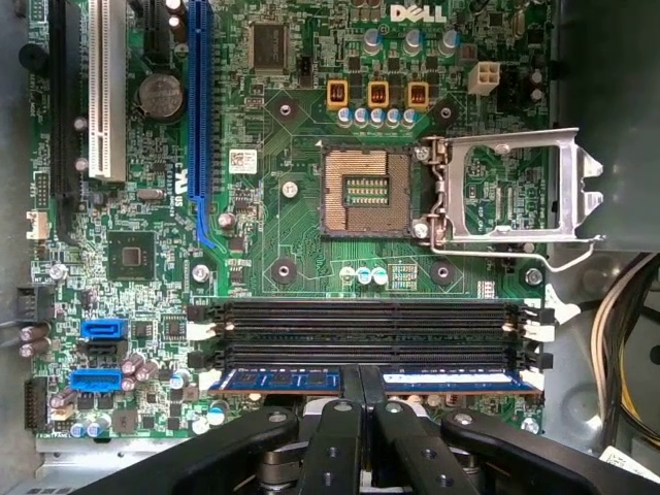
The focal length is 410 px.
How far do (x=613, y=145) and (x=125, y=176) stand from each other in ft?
0.693

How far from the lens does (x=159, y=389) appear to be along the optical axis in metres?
0.194

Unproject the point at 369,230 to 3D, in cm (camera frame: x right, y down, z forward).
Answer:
(1.8, -1.0, 19.1)

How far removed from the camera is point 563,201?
0.563 ft

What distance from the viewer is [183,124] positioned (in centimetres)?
19.0

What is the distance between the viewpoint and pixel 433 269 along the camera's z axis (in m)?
0.193

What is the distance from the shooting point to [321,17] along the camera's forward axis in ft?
0.622

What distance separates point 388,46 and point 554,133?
0.277ft

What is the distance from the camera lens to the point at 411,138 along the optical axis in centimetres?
19.1

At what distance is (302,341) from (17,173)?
15.2cm

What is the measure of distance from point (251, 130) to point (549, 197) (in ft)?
0.475

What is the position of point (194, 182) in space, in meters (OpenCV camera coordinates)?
(-0.061, -0.031, 0.181)

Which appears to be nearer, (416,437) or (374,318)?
(416,437)

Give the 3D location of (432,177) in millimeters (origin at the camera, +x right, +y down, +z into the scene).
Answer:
(48, -35, 192)

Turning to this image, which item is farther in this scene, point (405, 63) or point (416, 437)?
point (405, 63)

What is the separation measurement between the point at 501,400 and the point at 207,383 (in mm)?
139

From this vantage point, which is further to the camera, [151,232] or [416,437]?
[151,232]

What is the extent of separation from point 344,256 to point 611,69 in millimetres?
135

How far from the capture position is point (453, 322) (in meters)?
0.189

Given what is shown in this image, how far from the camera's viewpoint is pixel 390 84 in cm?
19.0

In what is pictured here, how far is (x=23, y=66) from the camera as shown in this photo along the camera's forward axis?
182mm
